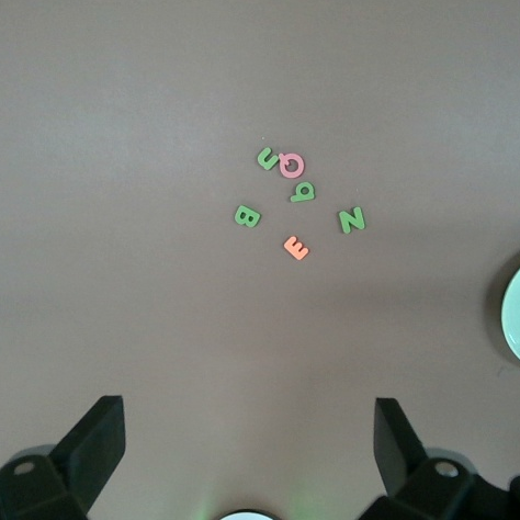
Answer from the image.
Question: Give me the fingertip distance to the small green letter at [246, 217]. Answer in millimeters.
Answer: 444

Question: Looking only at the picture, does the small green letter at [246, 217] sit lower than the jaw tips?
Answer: no

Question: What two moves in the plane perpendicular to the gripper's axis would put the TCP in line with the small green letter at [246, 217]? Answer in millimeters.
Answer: left: 31, then up: 85

